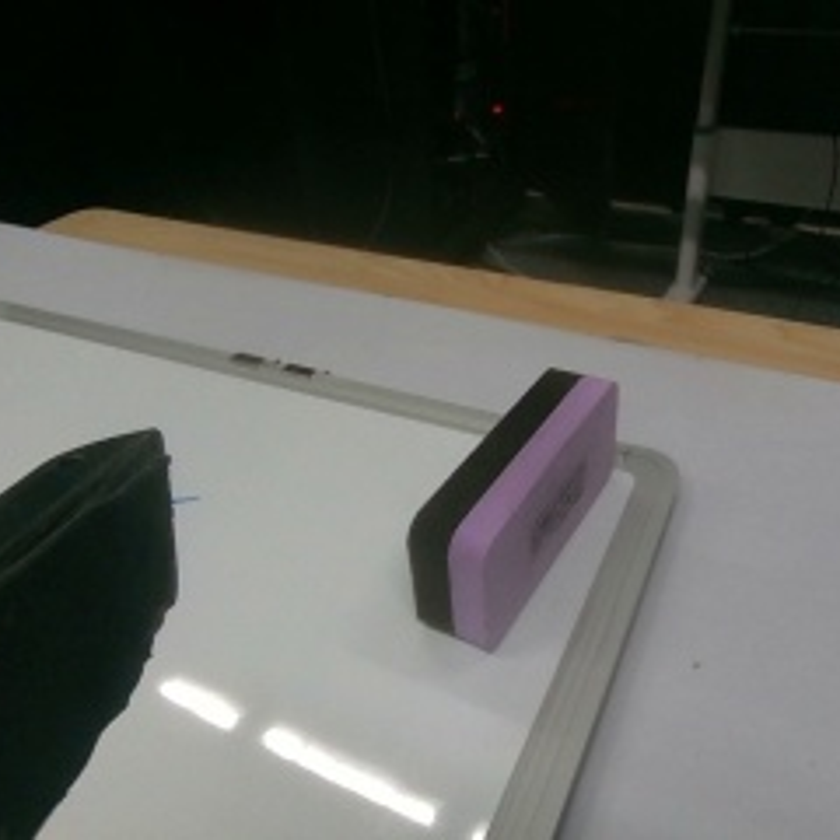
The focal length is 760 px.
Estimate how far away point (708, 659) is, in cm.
25.9
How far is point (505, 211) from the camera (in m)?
2.216
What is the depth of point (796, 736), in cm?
23.5
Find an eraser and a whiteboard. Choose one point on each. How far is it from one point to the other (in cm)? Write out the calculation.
Eraser: pixel (495, 523), depth ≈ 23.4 cm
Whiteboard: pixel (320, 722), depth ≈ 23.7 cm
Offset across the image ≈ 8.3 cm
Depth offset = 23.7 - 23.4 = 0.3 cm
Total distance = √(offset across the image² + depth offset²) = √(8.3² + 0.3²) = 8.3 cm
